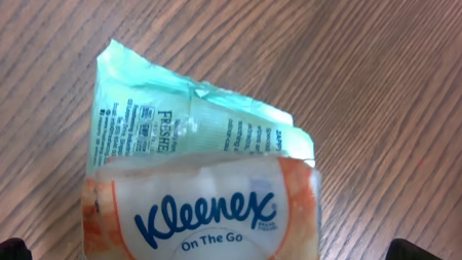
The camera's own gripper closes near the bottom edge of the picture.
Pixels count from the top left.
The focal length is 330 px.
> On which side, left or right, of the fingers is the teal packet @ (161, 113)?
Left.
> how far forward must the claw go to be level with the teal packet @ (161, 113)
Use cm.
About 2.1 cm along the axis.
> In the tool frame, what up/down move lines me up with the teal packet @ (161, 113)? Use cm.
Go 3.6 cm up.
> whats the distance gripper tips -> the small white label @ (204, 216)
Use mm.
29 mm from the fingertips.
